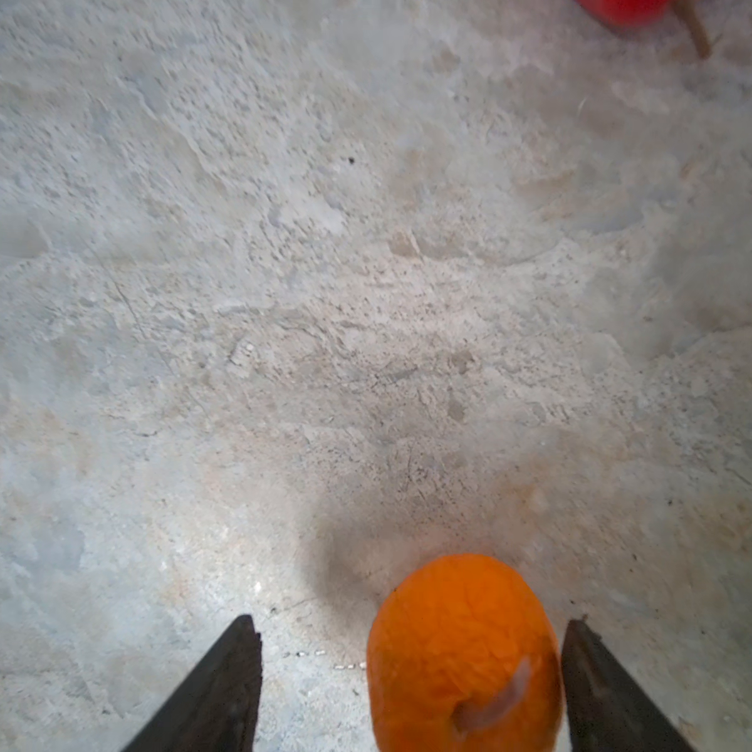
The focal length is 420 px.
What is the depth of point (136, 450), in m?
0.120
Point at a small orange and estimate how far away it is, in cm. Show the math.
Location: (462, 640)
Opposite edges: (367, 653), (556, 653)
Span in the image = 556 − 367 = 189 px
True span ≈ 4.0 cm
Distance from the camera = focal length × true span ÷ span in the image = 420 × 4.0 ÷ 189 = 8.9 cm
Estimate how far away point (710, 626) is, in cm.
12.0
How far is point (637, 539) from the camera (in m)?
0.120
